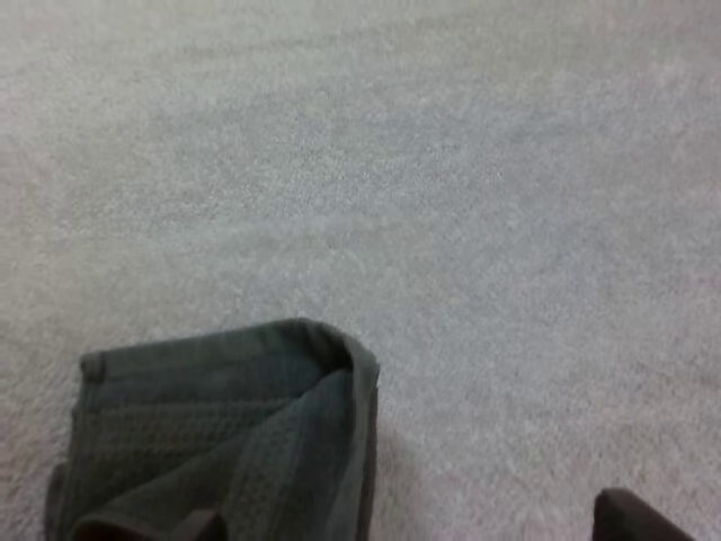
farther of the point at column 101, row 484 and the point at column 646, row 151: The point at column 646, row 151.
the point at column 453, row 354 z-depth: 42.7 centimetres.
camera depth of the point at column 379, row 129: 47.0 centimetres.
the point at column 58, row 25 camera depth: 47.9 centimetres.
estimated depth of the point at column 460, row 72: 48.8 centimetres.
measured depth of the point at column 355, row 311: 43.1 centimetres.
